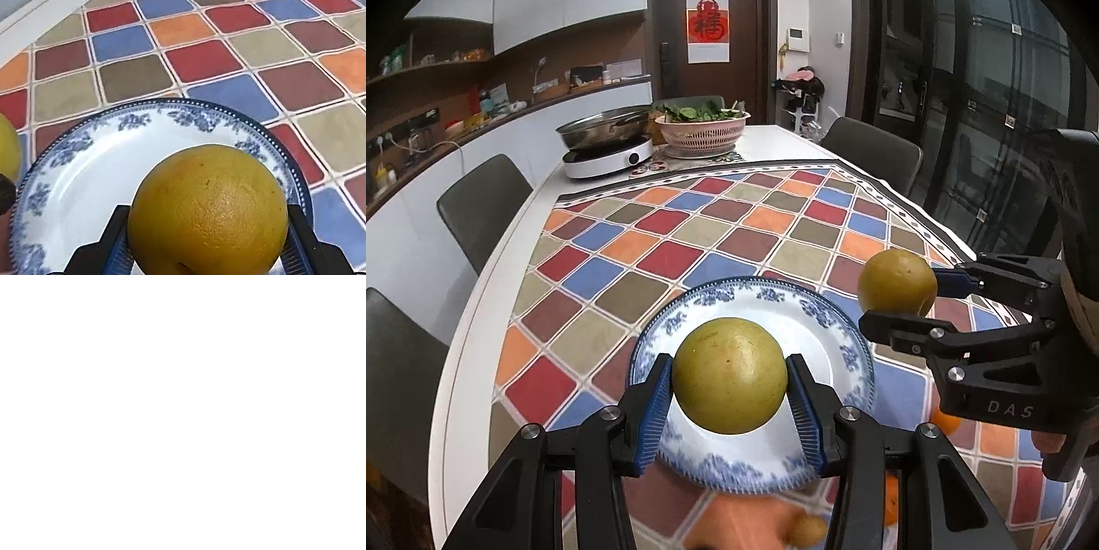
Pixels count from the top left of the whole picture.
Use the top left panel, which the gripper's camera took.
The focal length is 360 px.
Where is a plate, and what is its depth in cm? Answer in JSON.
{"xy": [85, 181], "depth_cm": 26.9}
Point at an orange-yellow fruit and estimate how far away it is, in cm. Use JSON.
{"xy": [208, 219], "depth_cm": 9.1}
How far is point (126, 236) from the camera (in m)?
0.104
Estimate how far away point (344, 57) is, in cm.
38.8
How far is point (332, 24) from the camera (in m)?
0.442
